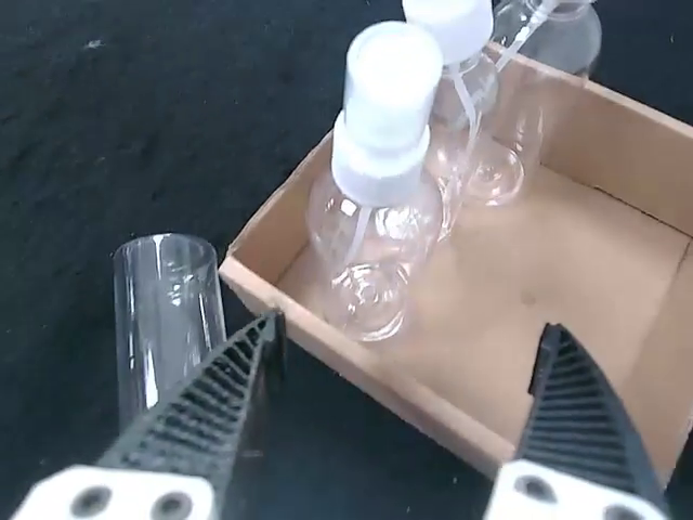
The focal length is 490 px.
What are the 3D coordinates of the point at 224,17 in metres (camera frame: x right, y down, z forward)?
(-0.072, -0.144, 0.301)

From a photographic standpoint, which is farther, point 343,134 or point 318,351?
point 318,351

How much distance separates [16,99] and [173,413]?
0.28 meters

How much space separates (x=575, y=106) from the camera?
20.1 cm

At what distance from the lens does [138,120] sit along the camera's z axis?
0.900 ft

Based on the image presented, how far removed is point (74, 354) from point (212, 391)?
15.8 cm

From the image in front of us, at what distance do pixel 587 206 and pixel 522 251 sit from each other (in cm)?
3.9

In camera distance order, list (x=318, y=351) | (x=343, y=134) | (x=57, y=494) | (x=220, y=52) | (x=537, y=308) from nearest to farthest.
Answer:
1. (x=57, y=494)
2. (x=343, y=134)
3. (x=318, y=351)
4. (x=537, y=308)
5. (x=220, y=52)

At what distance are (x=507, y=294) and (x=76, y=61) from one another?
10.99 inches

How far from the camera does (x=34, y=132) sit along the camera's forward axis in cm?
27.6

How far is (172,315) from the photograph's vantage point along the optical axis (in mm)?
190

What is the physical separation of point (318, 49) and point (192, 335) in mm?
183

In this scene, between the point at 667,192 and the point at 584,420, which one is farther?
the point at 667,192

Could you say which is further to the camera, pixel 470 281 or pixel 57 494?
pixel 470 281

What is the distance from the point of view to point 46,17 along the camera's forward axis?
0.31 metres

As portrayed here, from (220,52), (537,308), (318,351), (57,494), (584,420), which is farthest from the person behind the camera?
(220,52)

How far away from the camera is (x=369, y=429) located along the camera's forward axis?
0.20 metres

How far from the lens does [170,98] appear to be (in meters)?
0.28

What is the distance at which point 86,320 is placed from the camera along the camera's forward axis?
0.23 m

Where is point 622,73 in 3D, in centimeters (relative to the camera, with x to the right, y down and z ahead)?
(14.9, -9.6, 26.1)

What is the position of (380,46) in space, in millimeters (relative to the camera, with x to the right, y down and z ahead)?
(9, -46, 110)

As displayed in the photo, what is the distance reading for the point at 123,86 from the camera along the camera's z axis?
0.28 meters

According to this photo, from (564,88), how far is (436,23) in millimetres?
80
